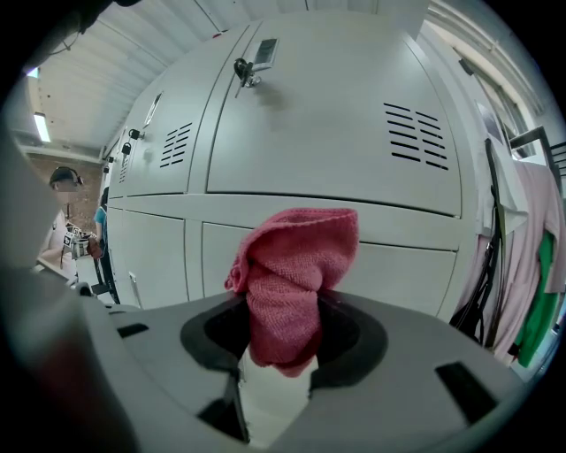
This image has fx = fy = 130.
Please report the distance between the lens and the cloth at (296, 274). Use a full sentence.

The cloth at (296, 274) has a depth from the camera of 8 centimeters.

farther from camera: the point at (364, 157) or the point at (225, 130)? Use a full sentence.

For the point at (364, 157) versus the point at (225, 130), the deeper object is the point at (225, 130).

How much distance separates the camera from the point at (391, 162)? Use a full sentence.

The scene depth at the point at (391, 162) is 9 centimeters.

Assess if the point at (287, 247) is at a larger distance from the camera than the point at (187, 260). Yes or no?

no

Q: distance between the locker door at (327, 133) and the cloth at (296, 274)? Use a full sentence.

The cloth at (296, 274) lies at a distance from the locker door at (327, 133) of about 11 centimeters.

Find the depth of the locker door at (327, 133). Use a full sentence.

From where the picture was taken, the locker door at (327, 133) is about 10 centimeters away.

